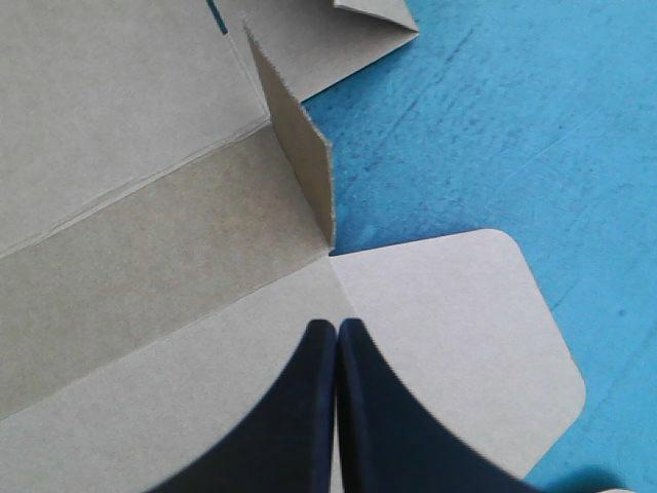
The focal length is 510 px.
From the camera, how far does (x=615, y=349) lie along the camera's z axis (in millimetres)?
301

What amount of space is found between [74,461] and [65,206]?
0.152m

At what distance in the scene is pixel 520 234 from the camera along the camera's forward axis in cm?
30.7

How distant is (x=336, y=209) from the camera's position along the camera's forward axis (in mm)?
312

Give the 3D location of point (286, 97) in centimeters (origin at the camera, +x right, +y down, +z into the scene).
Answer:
(-1.8, -5.6, 22.6)

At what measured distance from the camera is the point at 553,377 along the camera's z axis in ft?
0.983

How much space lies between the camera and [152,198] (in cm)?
31.4

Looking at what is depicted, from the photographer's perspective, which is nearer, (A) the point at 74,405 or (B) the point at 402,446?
(B) the point at 402,446

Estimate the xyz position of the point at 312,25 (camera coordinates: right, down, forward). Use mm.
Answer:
(-9, -122, 315)

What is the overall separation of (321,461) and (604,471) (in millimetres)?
304

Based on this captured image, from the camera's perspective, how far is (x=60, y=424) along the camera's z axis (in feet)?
0.988

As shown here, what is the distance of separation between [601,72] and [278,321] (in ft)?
0.803

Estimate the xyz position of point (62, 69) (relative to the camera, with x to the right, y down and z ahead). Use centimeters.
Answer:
(-16.8, -9.7, 32.4)

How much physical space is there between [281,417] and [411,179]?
247mm

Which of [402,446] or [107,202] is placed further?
[107,202]

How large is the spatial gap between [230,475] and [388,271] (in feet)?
0.796

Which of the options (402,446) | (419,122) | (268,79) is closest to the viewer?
(402,446)

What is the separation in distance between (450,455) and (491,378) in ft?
0.826

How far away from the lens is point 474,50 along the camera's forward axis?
31.2 cm

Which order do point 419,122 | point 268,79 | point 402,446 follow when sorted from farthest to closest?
point 419,122 > point 268,79 > point 402,446

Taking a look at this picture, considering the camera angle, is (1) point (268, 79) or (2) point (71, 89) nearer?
(1) point (268, 79)

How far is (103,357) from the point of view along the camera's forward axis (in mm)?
302

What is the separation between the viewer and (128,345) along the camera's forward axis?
0.991 ft
